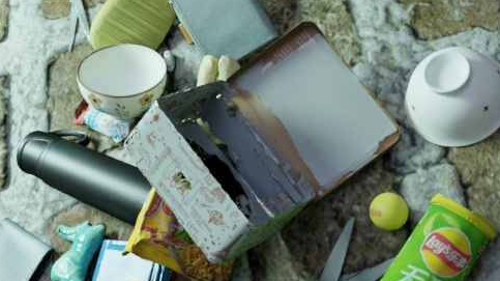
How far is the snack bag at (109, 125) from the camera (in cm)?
123.1
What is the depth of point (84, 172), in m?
1.138
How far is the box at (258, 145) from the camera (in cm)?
104.8
